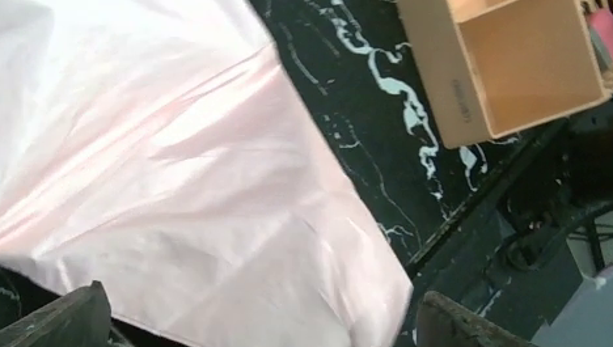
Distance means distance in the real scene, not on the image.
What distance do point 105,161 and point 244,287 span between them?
6.7 centimetres

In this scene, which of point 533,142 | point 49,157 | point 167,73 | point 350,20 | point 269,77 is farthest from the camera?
point 533,142

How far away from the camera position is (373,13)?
1.356 ft

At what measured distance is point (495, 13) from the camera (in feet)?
1.34

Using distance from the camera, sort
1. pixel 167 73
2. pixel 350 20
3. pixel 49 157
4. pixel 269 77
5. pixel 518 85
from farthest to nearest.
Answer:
pixel 518 85 > pixel 350 20 > pixel 269 77 > pixel 167 73 > pixel 49 157

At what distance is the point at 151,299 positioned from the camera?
0.19m

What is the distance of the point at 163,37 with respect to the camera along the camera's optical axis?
217 millimetres

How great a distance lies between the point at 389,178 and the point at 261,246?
212 millimetres

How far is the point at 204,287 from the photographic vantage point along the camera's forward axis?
19.2cm

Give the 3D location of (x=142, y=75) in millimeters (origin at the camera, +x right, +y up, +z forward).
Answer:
(-62, 36, 211)

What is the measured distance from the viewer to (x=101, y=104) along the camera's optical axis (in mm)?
202

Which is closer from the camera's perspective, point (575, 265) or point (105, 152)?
point (105, 152)

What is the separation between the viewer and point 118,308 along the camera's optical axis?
18.4 centimetres

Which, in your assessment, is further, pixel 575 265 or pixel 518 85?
pixel 575 265

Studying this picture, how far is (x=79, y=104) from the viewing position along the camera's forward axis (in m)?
0.20

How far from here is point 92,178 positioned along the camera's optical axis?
0.20 m

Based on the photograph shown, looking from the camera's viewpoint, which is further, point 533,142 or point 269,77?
point 533,142

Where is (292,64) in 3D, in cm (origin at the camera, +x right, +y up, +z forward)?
(-1.0, 6.8, 36.9)

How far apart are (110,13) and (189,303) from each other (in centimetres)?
10.8

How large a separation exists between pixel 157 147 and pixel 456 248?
28.4cm

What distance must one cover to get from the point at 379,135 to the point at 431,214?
71mm

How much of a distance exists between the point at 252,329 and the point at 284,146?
0.07 m

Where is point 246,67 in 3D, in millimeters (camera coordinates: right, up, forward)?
(-25, 43, 236)
